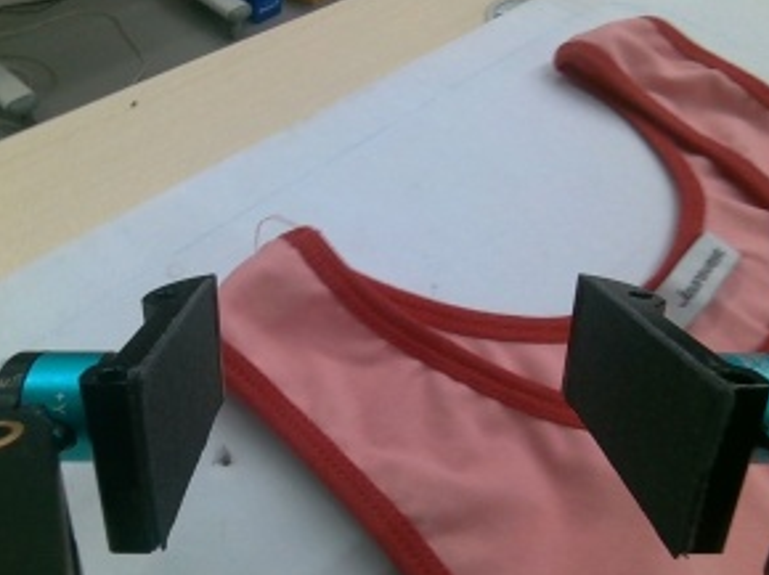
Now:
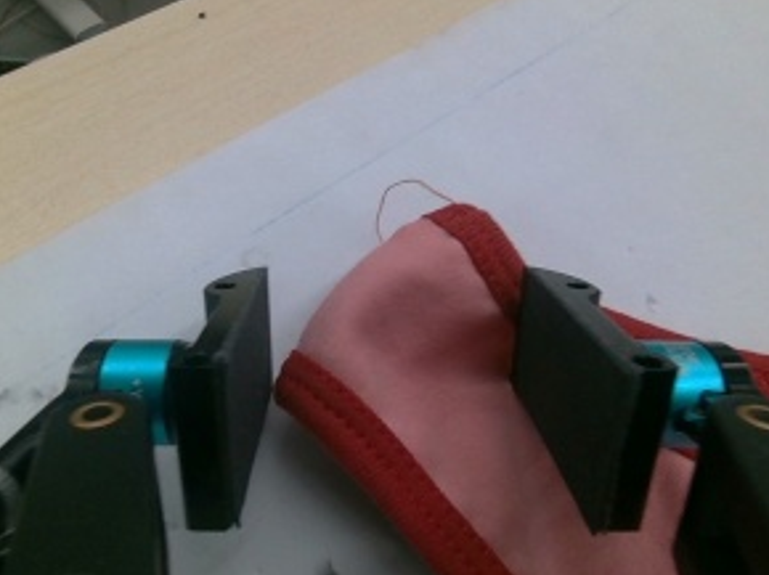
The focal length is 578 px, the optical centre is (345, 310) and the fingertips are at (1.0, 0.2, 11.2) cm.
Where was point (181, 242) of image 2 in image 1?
[125, 262]
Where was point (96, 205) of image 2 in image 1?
[57, 243]
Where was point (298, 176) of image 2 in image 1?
[204, 216]
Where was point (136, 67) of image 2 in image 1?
[84, 144]
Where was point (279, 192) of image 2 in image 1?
[192, 227]
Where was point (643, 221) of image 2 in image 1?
[433, 238]
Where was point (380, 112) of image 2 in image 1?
[261, 172]
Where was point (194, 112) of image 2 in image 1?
[130, 175]
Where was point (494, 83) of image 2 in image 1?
[341, 151]
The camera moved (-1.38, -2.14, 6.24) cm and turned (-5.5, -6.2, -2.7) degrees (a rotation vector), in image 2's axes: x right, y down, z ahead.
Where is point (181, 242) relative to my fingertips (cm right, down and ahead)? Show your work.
Same point in image 1: (125, 262)
Lens distortion: small
With the camera's turn undone = (125, 262) rotated by (5.5, 6.2, 2.7) degrees = (195, 199)
Parallax in y = 199 - 242 = -43 px
Pixels from centre = 199 - 310 = -111 px
Depth = (focal length * move down - pixels from centre * move ahead) / parallax = (578 * (-2.14) - (-111) * 6.24) / (-43) = (-1236.92 - (-692.64)) / (-43) = -544.28 / (-43) = 12.7 cm
Right of the camera = (x - centre x) * depth / focal length = (181 - 345) * 12.7 / 578 = -3.6 cm
Down from the camera = (y - centre y) * depth / focal length = (242 - 310) * 12.7 / 578 = -1.5 cm
Offset = (right, down, depth) - fingertips = (-3.6, -1.5, 12.7) - (1.0, 0.2, 11.2) = (-4.6, -1.7, 1.5) cm
Between the fingers? no
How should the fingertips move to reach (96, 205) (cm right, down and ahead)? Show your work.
Same point in image 1: (57, 243)
Lens distortion: small
With the camera's turn undone = (57, 243) rotated by (5.5, 6.2, 2.7) degrees = (132, 179)
Parallax in x = 132 - 96 = 36 px
Pixels from centre = 132 - 345 = -213 px
Depth = (focal length * move right - pixels from centre * move ahead) / parallax = (578 * (-1.38) - (-213) * 6.24) / 36 = (-797.64 - (-1329.12)) / 36 = 531.48 / 36 = 14.8 cm
Right of the camera = (x - centre x) * depth / focal length = (96 - 345) * 14.8 / 578 = -6.4 cm
Down from the camera = (y - centre y) * depth / focal length = (205 - 310) * 14.8 / 578 = -2.7 cm
Offset = (right, down, depth) - fingertips = (-6.4, -2.7, 14.8) - (1.0, 0.2, 11.2) = (-7.4, -2.9, 3.6) cm
Between the fingers? no
